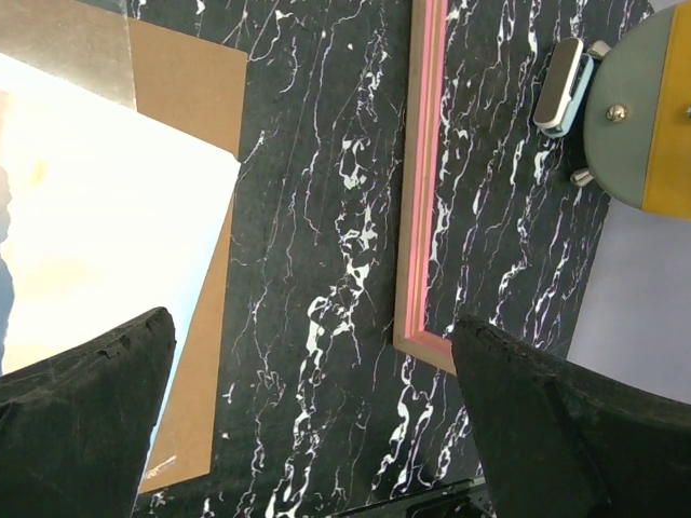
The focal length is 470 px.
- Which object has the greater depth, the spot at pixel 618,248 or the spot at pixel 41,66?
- The spot at pixel 618,248.
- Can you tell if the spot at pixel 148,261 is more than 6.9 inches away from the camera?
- Yes.
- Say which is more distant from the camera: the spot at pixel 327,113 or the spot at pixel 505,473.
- The spot at pixel 327,113.
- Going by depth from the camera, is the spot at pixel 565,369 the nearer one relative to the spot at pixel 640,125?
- Yes.
